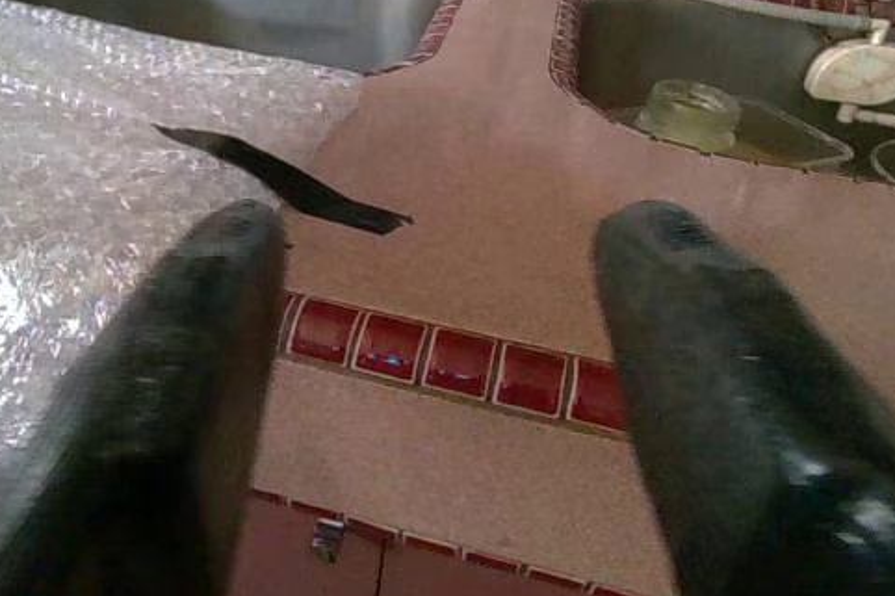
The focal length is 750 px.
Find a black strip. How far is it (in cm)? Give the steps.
Pixel: (305, 192)
Edges: (159, 124), (392, 231)
Size in pixels = √((392 - 159)² + (231 - 124)²) = 256 px
True size ≈ 9.3 cm
Distance = focal length · true size / size in pixels = 750 · 9.3 / 256 = 27.2 cm
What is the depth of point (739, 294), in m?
0.072
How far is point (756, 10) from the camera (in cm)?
55.4
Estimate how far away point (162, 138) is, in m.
0.262
